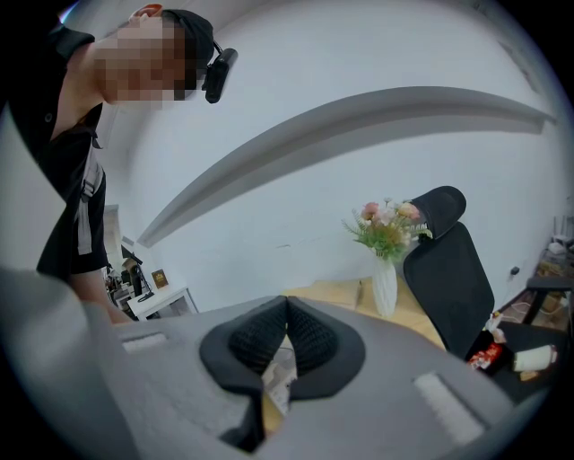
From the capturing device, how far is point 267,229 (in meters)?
0.76

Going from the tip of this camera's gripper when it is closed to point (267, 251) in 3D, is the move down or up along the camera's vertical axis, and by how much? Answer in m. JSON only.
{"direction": "down", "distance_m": 0.074}

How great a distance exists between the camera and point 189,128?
0.68 m

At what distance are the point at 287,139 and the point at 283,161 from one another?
11.2 centimetres

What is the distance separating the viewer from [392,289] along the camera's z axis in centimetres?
32.4

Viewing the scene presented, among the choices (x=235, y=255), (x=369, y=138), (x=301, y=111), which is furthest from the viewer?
(x=235, y=255)

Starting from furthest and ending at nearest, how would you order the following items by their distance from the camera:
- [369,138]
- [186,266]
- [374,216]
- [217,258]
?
1. [186,266]
2. [217,258]
3. [369,138]
4. [374,216]

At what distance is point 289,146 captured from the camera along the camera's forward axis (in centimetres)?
64.9

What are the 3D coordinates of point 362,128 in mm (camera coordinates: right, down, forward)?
(365, -489, 514)

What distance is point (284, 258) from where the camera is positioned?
2.457ft

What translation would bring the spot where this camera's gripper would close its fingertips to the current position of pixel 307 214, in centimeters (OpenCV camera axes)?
(10.7, -12.8, 56.4)

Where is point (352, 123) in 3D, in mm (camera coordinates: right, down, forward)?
(317, -517, 526)

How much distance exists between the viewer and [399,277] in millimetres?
500

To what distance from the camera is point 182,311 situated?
56.65 inches

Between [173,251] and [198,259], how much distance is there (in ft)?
1.63

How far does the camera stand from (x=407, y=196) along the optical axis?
0.49m

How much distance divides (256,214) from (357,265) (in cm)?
60.6

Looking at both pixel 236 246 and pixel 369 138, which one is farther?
pixel 236 246

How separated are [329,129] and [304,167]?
23.3cm

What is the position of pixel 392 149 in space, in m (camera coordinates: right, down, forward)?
(0.492, -0.373, 0.486)

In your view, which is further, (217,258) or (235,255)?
(217,258)

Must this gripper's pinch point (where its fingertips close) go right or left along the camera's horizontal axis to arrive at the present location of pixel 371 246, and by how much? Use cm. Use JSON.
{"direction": "right", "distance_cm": 24.0}

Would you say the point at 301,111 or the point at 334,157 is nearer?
the point at 301,111

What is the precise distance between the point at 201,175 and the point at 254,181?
0.32m

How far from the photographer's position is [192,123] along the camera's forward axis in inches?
26.22

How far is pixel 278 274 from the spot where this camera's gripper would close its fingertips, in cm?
70.7

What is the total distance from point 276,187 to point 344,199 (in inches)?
13.90
